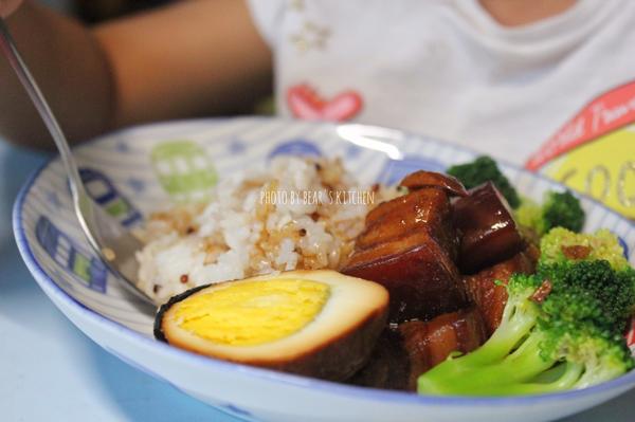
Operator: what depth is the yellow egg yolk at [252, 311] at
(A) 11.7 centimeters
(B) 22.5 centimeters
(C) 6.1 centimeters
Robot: (B)
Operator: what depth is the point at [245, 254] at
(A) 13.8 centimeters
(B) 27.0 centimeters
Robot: (B)
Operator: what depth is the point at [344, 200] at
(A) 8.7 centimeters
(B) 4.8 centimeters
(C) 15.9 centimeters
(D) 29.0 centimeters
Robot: (D)
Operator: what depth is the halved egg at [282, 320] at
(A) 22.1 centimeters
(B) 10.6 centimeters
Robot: (A)
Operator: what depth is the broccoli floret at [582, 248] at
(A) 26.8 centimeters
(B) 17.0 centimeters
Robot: (A)
